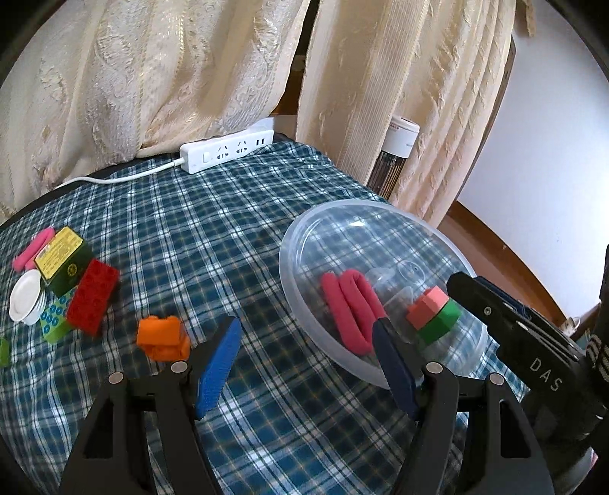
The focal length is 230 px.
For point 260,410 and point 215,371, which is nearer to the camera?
point 215,371

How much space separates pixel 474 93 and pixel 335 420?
126.3 centimetres

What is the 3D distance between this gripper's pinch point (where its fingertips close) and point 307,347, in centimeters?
5.4

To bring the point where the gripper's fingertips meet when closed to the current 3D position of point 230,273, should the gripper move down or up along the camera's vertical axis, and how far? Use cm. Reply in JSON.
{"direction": "up", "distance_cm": 2.0}

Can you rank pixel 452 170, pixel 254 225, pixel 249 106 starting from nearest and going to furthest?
1. pixel 254 225
2. pixel 249 106
3. pixel 452 170

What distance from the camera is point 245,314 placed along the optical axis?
0.181 metres

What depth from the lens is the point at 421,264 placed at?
0.878 ft

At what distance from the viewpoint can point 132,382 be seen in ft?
0.197

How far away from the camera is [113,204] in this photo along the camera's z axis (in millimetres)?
239

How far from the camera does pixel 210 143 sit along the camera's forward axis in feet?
1.028

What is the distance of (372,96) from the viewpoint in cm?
39.7

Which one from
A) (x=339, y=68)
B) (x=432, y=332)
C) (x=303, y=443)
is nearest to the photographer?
(x=303, y=443)

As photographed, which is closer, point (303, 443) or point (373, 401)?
point (303, 443)

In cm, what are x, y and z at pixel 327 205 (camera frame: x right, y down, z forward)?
(2.4, -5.7, 25.2)

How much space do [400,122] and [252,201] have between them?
1.444 feet

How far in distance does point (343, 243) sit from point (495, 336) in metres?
0.194

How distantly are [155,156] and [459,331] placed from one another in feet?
1.720

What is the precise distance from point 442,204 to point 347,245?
4.141 feet

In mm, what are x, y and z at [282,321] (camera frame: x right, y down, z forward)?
(-19, 51, 184)

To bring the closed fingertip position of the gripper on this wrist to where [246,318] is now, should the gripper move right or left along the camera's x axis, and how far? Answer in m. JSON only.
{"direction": "left", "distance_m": 0.047}

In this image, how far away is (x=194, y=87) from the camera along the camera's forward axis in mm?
304

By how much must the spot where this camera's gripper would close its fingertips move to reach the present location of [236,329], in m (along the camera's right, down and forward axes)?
(-0.033, 0.000, -0.023)

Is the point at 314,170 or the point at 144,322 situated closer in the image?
the point at 144,322

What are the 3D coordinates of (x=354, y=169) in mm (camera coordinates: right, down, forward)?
(119, -214, 532)

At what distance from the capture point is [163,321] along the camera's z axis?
131mm

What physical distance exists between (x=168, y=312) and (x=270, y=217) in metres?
0.159

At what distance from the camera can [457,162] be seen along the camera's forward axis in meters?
1.015
